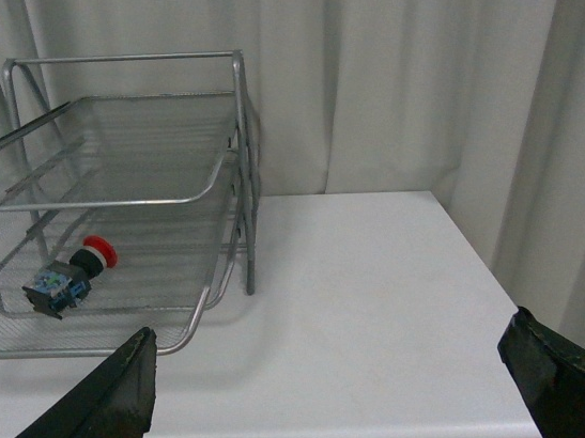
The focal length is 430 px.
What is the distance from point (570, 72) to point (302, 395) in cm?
61.5

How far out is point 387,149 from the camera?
722 millimetres

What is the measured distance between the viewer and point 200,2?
1.910 ft

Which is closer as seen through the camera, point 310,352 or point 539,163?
point 310,352

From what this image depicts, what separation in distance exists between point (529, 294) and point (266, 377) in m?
0.599

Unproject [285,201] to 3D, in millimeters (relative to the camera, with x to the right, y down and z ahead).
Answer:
(-13, -30, 743)

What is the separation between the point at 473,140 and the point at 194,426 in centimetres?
58.2

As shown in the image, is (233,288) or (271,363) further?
(233,288)

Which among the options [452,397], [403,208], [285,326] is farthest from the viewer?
[403,208]

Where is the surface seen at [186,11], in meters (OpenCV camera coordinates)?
(-0.146, -0.286, 0.588)

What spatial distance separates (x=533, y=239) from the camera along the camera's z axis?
30.04 inches

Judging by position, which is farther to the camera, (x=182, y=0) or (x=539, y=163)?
(x=539, y=163)

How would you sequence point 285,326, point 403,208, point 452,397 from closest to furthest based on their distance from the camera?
point 452,397 → point 285,326 → point 403,208

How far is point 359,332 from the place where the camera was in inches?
18.42

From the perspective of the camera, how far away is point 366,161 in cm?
73.0

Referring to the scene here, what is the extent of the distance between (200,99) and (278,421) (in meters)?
0.469

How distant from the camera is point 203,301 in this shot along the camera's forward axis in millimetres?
349

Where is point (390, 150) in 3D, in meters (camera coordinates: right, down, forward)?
(0.164, -0.115, 0.723)

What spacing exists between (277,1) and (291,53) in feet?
0.235

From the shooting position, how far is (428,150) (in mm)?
724

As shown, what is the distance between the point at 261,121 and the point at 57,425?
64.5 cm

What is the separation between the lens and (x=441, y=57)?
65.1cm

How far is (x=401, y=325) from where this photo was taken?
0.478 meters
